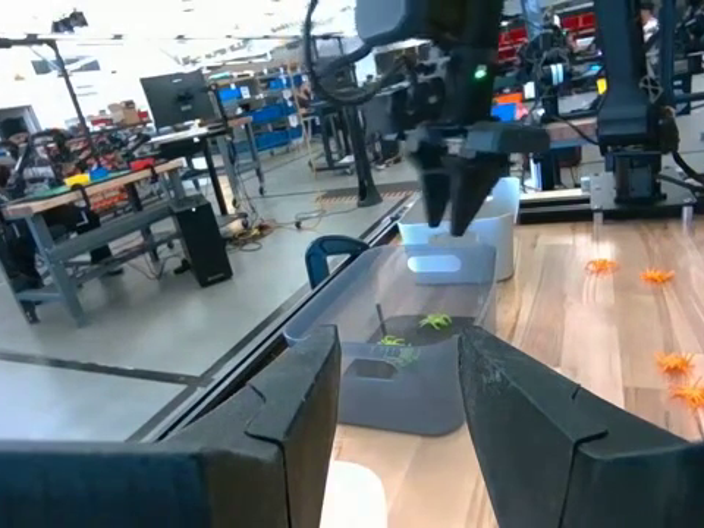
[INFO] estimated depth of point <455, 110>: 384 mm
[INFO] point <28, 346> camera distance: 3040 mm
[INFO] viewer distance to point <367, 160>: 4646 mm
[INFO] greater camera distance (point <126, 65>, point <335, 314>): point <126, 65>
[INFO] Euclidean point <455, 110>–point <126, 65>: 4994 mm
